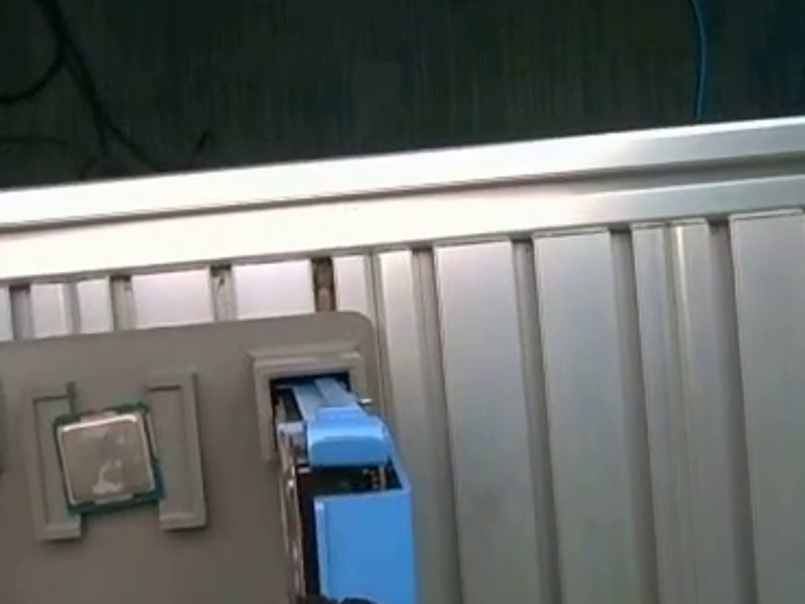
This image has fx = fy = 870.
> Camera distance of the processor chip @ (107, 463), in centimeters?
~32.2 centimeters
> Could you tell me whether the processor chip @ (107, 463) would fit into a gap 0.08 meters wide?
Yes
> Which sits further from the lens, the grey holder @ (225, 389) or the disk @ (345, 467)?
The grey holder
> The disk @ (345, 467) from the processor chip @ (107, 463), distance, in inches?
~6.4 inches
